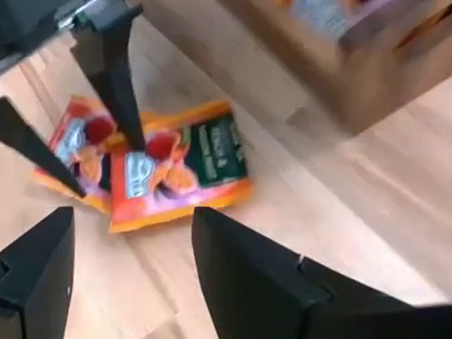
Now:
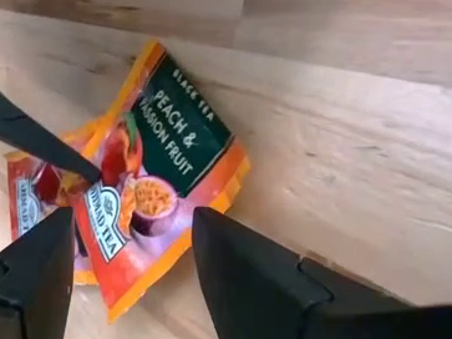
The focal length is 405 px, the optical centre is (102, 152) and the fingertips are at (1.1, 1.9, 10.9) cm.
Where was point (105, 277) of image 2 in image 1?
[120, 206]
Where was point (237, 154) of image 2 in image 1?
[243, 185]
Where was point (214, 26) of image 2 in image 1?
[266, 116]
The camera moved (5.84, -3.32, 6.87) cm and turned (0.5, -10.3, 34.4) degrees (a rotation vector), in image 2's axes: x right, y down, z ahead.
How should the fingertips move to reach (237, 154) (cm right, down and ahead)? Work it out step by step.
In image 1: (243, 185)
Lens distortion: small
Corrected for the turn = (243, 185) rotated by (-0.5, 10.3, -34.4) degrees = (321, 76)
Parallax in x = 321 - 237 = 84 px
Pixels from centre = 321 - 102 = 219 px
Depth = (focal length * move right - pixels from centre * move ahead) / parallax = (405 * 5.84 - 219 * 6.87) / 84 = (2365.2 - 1504.53) / 84 = 860.67 / 84 = 10.2 cm
Right of the camera = (x - centre x) * depth / focal length = (237 - 102) * 10.2 / 405 = 3.4 cm
Down from the camera = (y - centre y) * depth / focal length = (154 - 152) * 10.2 / 405 = 0.1 cm
Offset = (right, down, depth) - fingertips = (3.4, 0.1, 10.2) - (1.1, 1.9, 10.9) = (2.3, -1.8, -0.7) cm
Would the fingertips close on that exact spot? no
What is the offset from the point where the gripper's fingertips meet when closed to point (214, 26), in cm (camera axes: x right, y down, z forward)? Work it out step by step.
In image 1: (266, 116)
Lens distortion: small
Corrected for the turn = (266, 116) rotated by (-0.5, 10.3, -34.4) degrees = (299, 0)
Parallax in x = 299 - 214 = 85 px
Pixels from centre = 299 - 102 = 197 px
Depth = (focal length * move right - pixels from centre * move ahead) / parallax = (405 * 5.84 - 197 * 6.87) / 85 = (2365.2 - 1353.39) / 85 = 1011.81 / 85 = 11.9 cm
Right of the camera = (x - centre x) * depth / focal length = (214 - 102) * 11.9 / 405 = 3.3 cm
Down from the camera = (y - centre y) * depth / focal length = (26 - 152) * 11.9 / 405 = -3.7 cm
Offset = (right, down, depth) - fingertips = (3.3, -3.7, 11.9) - (1.1, 1.9, 10.9) = (2.2, -5.6, 1.0) cm
Would the fingertips close on that exact spot? no
